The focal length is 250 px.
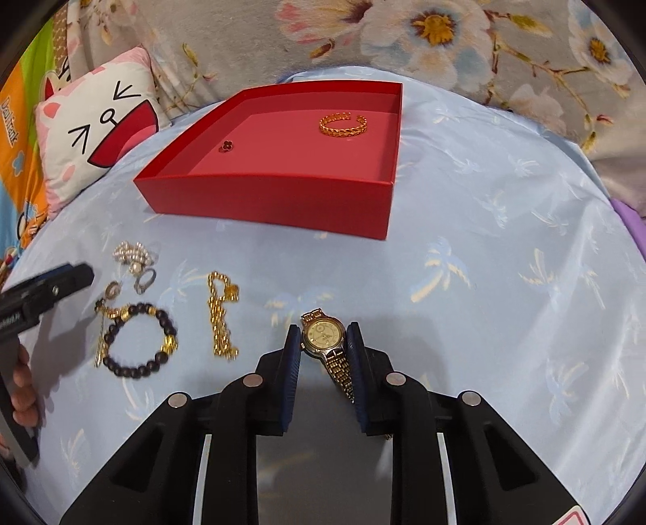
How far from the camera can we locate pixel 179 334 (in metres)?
0.134

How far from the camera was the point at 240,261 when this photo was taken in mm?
168

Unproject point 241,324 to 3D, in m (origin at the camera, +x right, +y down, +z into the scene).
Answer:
(-0.048, 0.031, 0.137)

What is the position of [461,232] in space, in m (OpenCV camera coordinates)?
(0.106, -0.030, 0.171)

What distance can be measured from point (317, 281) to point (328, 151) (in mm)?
160

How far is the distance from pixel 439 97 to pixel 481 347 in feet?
1.152

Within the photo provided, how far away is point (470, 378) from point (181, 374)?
0.519 ft

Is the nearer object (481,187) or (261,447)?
(261,447)

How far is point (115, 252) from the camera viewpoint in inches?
7.03

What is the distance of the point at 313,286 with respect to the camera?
0.151 metres

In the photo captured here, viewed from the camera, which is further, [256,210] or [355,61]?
[355,61]

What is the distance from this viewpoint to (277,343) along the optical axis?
0.129m

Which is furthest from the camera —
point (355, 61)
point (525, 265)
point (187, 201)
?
point (355, 61)

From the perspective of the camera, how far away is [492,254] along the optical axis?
155 mm

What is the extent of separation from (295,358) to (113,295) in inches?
6.87

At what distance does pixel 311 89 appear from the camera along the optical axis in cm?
28.7

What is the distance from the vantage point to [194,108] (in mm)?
458

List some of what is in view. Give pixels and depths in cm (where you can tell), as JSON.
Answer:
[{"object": "red box", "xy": [275, 198], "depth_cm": 16.3}, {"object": "red clover ring", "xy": [227, 146]}, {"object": "black bead bracelet", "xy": [137, 339]}, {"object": "gold watch", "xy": [323, 341], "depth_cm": 12.2}, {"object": "gold chain bracelet", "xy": [220, 319]}, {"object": "gold cuff bangle", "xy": [343, 124]}]
